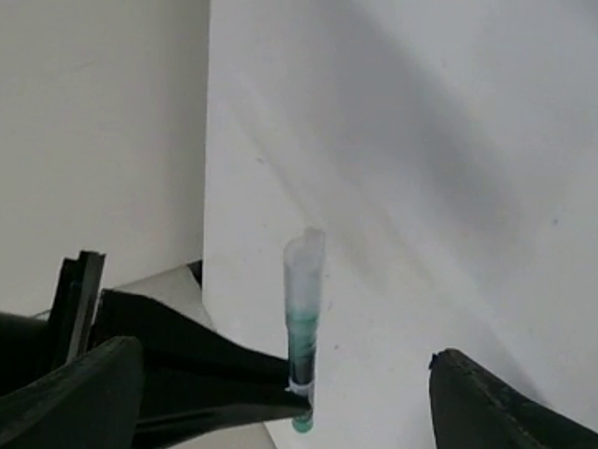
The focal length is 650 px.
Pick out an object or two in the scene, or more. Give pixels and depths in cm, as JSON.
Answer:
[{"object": "green pen", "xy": [303, 332], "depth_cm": 20.7}]

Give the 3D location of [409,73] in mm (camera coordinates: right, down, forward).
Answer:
(61, -82, 363)

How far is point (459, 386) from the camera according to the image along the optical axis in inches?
4.61

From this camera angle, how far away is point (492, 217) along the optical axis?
1.083ft

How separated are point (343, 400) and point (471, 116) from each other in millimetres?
312

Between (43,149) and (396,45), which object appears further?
(43,149)

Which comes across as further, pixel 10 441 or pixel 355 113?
pixel 355 113

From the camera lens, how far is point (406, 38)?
1.179 feet

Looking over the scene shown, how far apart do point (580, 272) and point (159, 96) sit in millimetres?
535

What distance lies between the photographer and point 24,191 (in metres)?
0.712

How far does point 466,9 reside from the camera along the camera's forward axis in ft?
1.027

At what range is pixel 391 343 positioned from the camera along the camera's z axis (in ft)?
1.496

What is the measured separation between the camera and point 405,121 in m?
0.379

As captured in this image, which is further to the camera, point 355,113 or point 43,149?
point 43,149

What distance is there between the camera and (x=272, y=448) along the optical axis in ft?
2.571

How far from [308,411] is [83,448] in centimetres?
15.0

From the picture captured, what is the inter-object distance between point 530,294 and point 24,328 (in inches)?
9.08

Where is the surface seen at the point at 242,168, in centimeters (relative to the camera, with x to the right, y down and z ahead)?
(-5.4, -5.3, 63.5)
